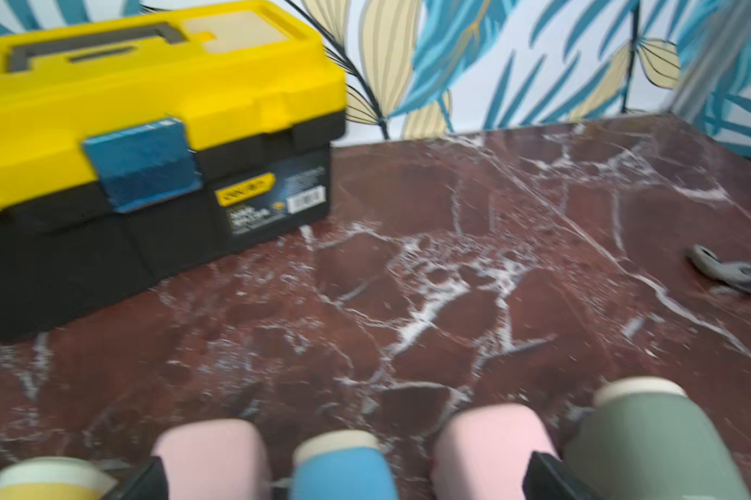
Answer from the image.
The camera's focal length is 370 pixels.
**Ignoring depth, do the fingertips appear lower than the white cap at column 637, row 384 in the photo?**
Yes.

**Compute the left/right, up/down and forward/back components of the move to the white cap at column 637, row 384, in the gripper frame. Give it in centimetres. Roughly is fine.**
The gripper should go 18 cm right, 8 cm down and 11 cm forward.

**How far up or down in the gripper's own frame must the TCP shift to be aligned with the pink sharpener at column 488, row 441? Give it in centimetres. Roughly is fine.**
Move 9 cm down.

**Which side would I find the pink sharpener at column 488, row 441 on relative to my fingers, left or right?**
Right!

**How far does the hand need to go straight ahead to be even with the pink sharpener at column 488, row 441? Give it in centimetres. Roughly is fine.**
Something like 7 cm.

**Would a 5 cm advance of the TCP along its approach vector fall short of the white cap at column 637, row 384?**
yes

